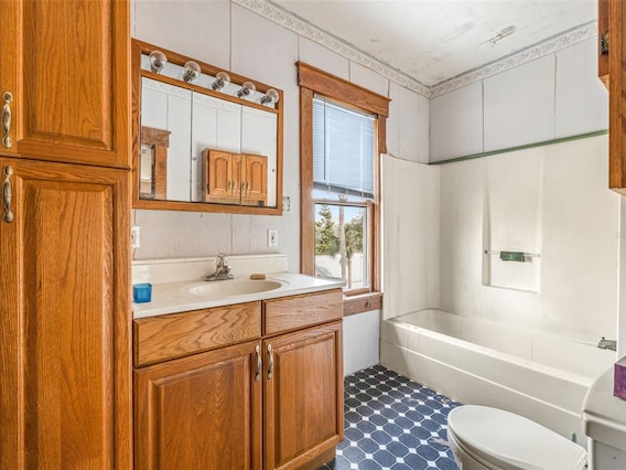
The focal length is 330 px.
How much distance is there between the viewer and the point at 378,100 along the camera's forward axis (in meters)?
2.77

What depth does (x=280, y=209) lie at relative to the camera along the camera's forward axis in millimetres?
2084

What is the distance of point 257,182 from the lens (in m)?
1.99

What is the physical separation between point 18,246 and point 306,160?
5.62 ft

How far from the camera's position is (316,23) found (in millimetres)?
2266

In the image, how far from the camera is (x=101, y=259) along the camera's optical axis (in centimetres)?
98

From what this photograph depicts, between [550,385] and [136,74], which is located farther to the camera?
[550,385]

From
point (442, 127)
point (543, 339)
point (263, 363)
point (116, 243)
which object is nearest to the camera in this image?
point (116, 243)

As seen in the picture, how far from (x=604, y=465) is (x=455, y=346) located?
5.32 feet

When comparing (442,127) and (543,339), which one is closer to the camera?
(543,339)

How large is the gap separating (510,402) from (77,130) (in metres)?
2.57

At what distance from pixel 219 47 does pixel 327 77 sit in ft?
2.71

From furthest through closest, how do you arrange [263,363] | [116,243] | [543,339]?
[543,339] → [263,363] → [116,243]

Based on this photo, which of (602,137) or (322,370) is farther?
(602,137)

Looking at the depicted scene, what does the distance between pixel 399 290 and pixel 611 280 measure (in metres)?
1.42

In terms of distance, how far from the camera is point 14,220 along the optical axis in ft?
2.78

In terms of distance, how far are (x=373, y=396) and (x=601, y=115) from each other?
99.2 inches

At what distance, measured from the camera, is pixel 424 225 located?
3.14m

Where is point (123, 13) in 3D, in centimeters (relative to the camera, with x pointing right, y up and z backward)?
(-60, 70, -102)

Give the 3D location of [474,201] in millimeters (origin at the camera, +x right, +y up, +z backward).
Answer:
(1447, 302, -2986)

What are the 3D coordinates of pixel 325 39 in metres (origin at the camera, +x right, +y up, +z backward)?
(0.09, 1.41, -2.36)

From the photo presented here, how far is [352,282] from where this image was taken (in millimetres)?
2759

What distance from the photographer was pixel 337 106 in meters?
2.54
